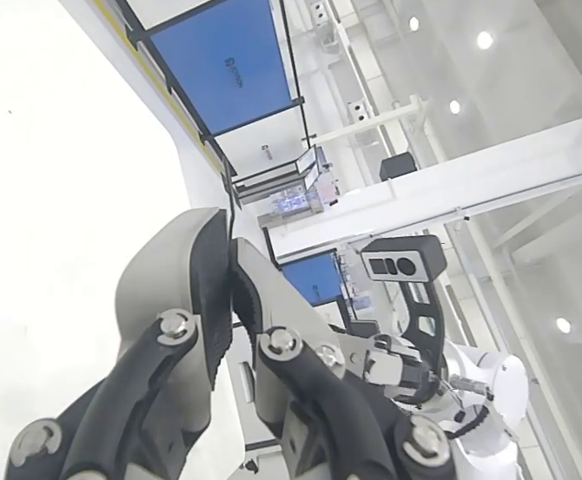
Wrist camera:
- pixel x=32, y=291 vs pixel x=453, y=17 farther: Pixel x=453, y=17
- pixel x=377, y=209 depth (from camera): 3.61m
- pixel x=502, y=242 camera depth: 4.62m
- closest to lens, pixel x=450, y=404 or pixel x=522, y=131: Pixel x=450, y=404
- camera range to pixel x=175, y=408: 0.09m
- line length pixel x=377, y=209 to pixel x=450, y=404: 3.33m
